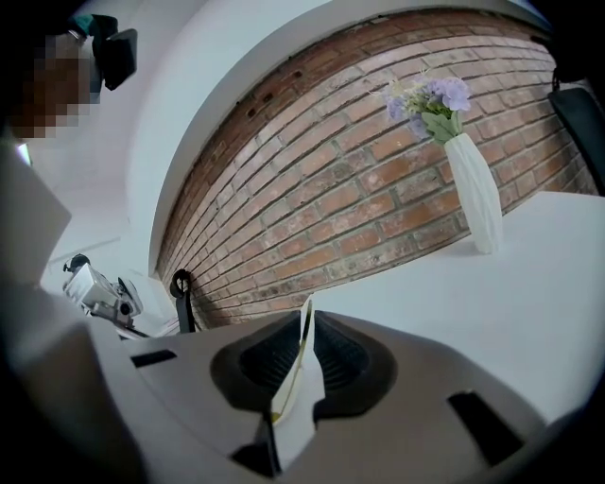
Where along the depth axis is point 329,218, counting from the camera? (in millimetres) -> The distance between the lens and point 329,218 is 376mm.
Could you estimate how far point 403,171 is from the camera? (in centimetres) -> From the viewpoint of this photo, point 403,171 is 27.5cm away.
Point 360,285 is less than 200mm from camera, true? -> no
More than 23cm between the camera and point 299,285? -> yes
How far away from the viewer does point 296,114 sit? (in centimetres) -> Along the camera's viewing axis, point 296,114 is 33.1cm out.
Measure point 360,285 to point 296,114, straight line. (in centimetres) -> A straight line from point 360,285 to point 296,114 would be 51.2cm long.
